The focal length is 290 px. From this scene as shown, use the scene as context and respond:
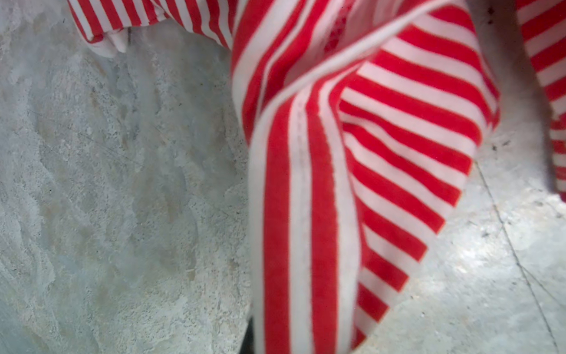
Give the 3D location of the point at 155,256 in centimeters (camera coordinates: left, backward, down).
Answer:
(8.8, -19.7, 5.1)

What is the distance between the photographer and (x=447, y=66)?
0.329 feet

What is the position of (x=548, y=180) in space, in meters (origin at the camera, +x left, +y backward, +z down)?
(-0.102, -0.121, 0.001)

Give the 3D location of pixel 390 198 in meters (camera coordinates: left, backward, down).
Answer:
(-0.039, -0.110, 0.007)

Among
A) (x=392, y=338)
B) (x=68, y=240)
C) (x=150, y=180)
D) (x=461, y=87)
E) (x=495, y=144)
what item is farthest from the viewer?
(x=68, y=240)

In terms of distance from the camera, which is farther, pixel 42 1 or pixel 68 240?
pixel 68 240

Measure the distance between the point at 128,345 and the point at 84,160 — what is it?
0.140 meters

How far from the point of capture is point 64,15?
0.561 feet

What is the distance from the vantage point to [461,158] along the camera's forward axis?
0.349 feet

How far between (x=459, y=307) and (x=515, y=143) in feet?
0.238

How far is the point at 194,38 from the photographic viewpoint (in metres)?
0.149

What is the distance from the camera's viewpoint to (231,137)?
15.6 cm

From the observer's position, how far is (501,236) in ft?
0.429

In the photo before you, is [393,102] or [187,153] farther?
[187,153]

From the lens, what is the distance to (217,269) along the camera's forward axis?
0.182 m

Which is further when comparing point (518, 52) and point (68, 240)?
point (68, 240)

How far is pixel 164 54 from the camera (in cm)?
15.6

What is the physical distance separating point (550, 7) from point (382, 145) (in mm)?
59

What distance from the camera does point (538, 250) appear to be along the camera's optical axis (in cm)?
12.8

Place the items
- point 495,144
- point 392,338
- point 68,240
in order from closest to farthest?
point 495,144, point 392,338, point 68,240

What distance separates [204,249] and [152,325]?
83mm

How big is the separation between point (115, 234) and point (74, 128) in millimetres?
75

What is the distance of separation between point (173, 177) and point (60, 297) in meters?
0.171
